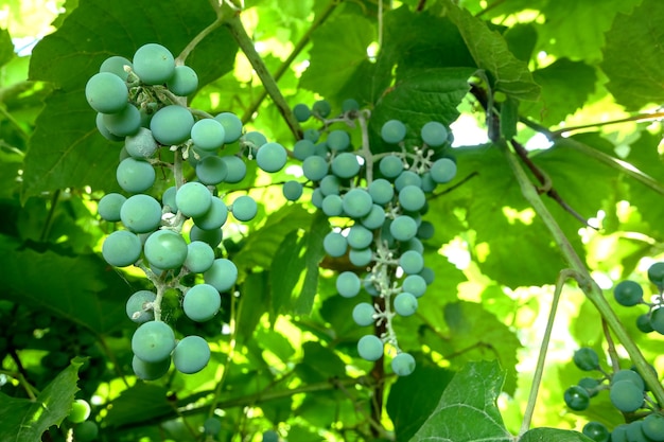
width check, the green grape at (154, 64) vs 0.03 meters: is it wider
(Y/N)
N

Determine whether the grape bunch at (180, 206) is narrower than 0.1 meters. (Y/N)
Y

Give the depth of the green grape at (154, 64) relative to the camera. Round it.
0.37 meters

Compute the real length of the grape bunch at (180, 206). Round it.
0.12 meters

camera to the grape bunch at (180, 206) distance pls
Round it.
0.36 meters

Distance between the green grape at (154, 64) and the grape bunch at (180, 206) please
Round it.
0.05 meters

